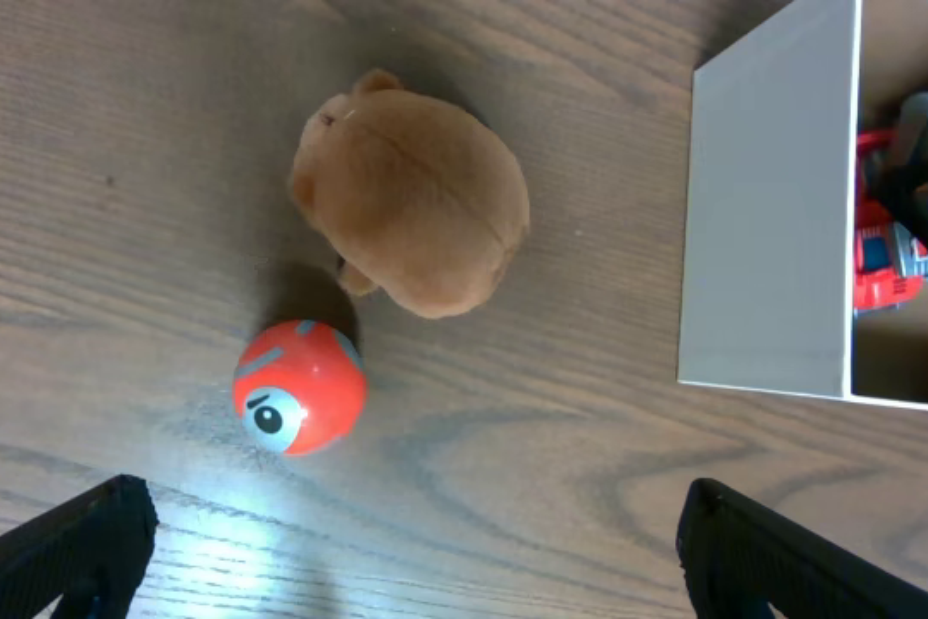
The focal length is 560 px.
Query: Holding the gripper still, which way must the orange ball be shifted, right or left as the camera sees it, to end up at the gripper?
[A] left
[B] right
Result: [B] right
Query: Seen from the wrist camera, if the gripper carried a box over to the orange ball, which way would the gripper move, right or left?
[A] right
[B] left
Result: [B] left
